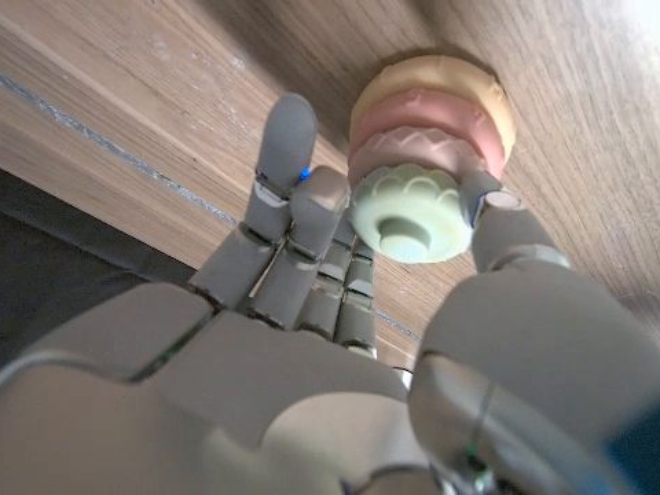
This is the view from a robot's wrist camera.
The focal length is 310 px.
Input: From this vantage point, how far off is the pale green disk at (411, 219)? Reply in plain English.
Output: The pale green disk at (411, 219) has a depth from the camera of 13.2 centimeters.
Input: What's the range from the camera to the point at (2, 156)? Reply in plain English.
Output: The depth of the point at (2, 156) is 40.8 centimeters.
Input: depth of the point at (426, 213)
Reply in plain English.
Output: From where the picture was taken, the point at (426, 213) is about 12.8 centimeters away.
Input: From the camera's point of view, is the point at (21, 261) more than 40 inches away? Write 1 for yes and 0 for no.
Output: 0
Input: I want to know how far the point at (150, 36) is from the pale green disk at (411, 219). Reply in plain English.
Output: The pale green disk at (411, 219) lies at a distance from the point at (150, 36) of about 18.9 centimeters.
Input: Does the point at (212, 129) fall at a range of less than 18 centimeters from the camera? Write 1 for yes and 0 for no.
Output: 0
